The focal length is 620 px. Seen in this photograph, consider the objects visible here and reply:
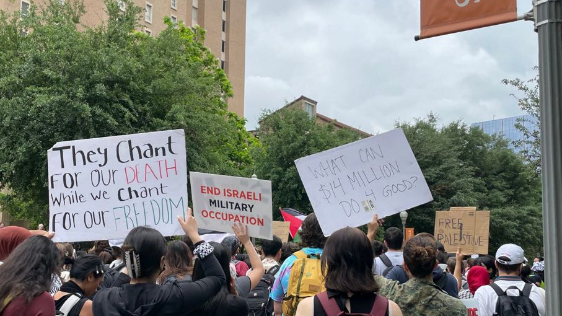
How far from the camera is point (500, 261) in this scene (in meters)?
5.65

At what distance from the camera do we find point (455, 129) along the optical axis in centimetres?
4809

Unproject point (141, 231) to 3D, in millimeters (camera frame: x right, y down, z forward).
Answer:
(-879, 463, 3866)

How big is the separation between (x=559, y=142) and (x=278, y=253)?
4.57 metres

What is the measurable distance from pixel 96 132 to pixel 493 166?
3464cm

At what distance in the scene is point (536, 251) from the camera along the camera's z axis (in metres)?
48.9

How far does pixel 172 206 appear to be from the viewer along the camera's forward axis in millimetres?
6146

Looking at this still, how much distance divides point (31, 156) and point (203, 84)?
773 centimetres

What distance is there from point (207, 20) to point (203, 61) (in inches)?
1242

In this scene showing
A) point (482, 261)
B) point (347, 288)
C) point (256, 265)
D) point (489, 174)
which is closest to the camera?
point (347, 288)

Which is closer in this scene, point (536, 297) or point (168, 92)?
point (536, 297)

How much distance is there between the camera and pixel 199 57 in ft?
121

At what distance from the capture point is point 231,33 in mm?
71716

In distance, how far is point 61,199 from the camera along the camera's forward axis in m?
6.30

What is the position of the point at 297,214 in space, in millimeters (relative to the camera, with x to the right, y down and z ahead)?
(327, 1165, 12713)

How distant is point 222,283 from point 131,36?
23298mm

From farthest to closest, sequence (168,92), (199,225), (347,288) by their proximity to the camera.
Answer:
(168,92), (199,225), (347,288)

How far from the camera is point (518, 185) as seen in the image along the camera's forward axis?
47170 mm

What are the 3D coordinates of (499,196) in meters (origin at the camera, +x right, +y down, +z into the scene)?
(15.58, 2.76, 44.57)

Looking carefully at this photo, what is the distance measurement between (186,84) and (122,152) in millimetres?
18519

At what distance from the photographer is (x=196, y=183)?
601 centimetres

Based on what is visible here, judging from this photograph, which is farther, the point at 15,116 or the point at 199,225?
the point at 15,116

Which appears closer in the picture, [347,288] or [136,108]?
[347,288]
